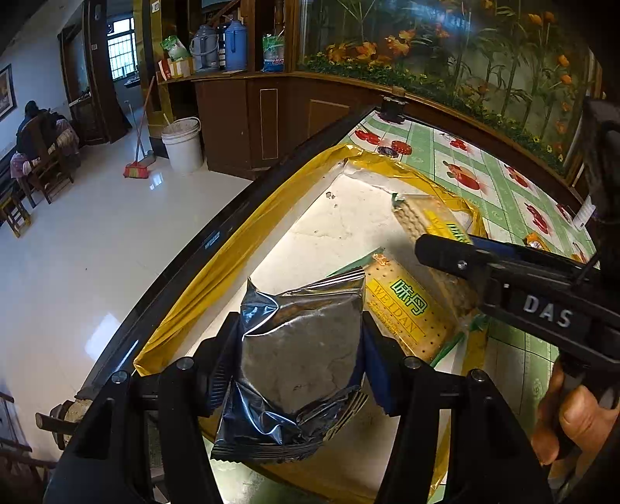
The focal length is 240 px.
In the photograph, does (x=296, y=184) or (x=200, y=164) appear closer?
(x=296, y=184)

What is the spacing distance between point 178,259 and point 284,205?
109 mm

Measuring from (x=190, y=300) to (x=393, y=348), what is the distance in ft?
0.370

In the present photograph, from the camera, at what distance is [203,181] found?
61.96 inches

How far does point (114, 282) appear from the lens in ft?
3.342

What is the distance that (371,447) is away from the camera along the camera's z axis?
0.357 feet

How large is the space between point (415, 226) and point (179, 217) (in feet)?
4.800

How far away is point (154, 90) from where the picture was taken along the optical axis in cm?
133.6

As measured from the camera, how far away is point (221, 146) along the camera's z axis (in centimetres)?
144.9

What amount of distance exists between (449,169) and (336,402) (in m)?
0.427

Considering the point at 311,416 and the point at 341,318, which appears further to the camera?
the point at 341,318

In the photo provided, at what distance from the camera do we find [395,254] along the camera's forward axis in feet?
0.691

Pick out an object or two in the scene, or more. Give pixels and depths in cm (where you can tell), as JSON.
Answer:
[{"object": "yellow-rimmed white tray", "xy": [248, 233], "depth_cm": 16.6}, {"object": "cracker pack", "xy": [407, 305], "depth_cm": 15.6}, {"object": "white tiled floor", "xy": [78, 252]}, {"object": "silver foil snack bag", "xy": [296, 357], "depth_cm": 9.1}, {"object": "bucket", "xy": [183, 144], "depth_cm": 145.0}]

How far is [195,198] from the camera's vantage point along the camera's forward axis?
144.9 centimetres

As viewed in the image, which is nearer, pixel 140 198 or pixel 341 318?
pixel 341 318

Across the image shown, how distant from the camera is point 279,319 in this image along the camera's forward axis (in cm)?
10.1

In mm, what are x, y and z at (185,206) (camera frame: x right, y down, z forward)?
(-723, -310, 1399)

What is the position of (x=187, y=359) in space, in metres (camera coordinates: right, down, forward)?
(-0.039, 0.037, 0.073)
